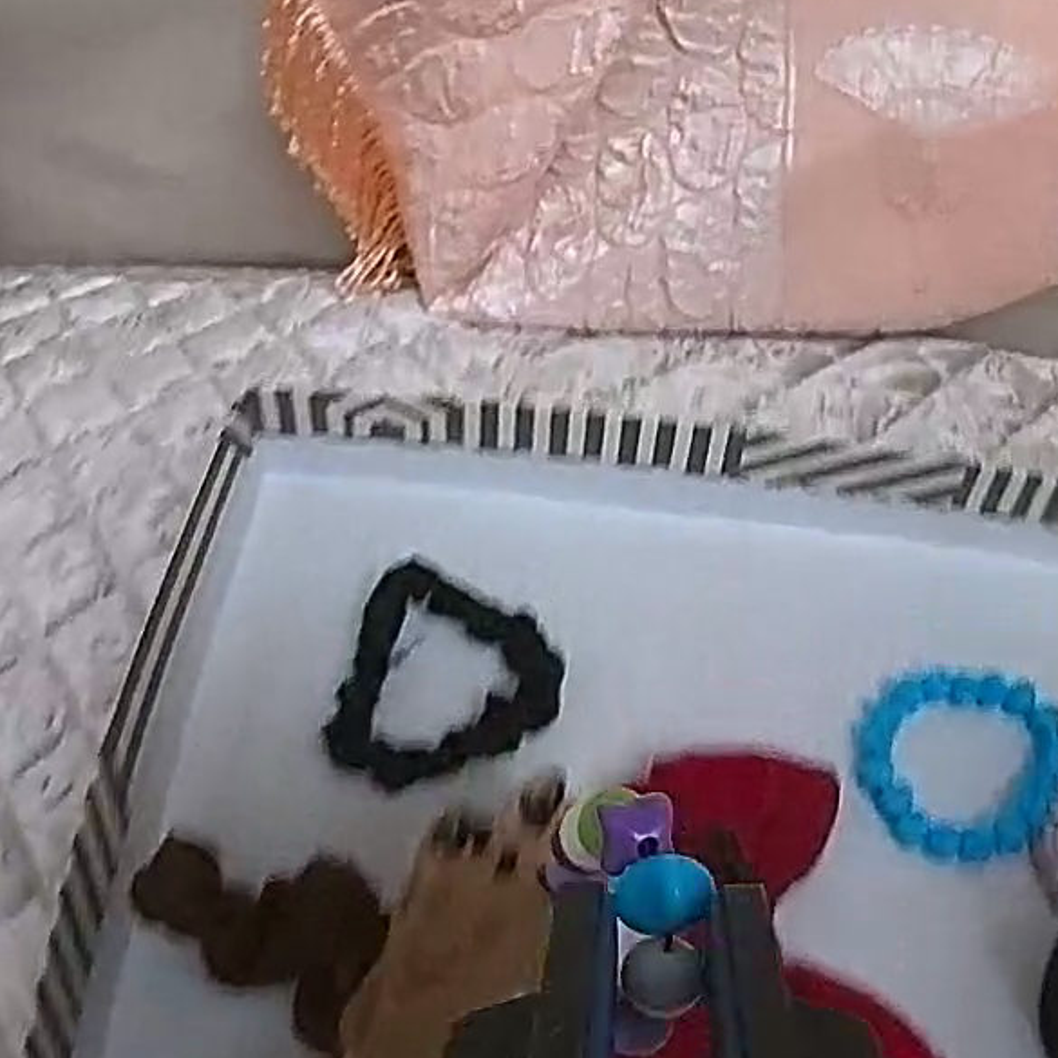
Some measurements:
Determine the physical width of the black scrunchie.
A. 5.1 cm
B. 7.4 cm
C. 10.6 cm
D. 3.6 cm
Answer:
A. 5.1 cm
